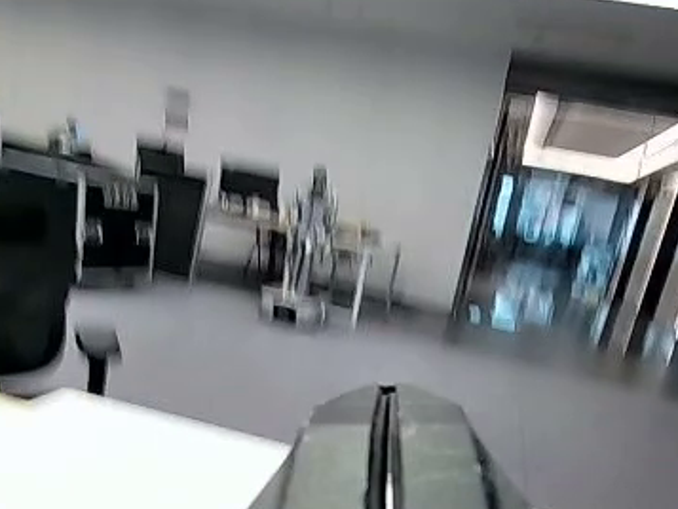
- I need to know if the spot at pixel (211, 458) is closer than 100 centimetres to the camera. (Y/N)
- Y
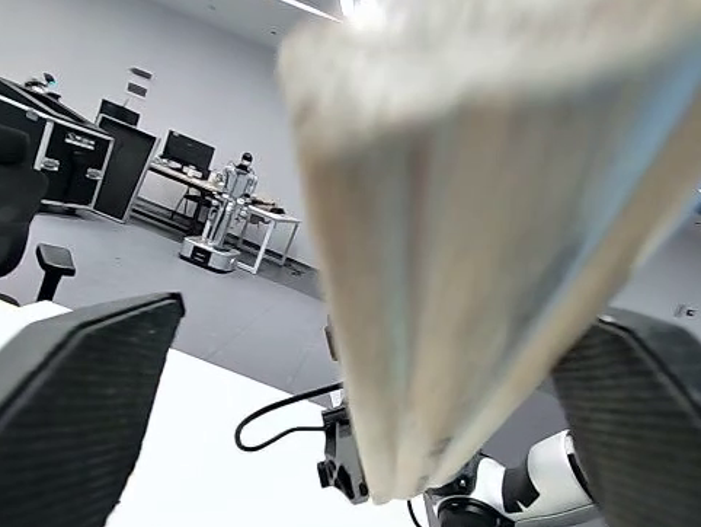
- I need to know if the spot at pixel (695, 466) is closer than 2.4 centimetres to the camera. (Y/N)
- N
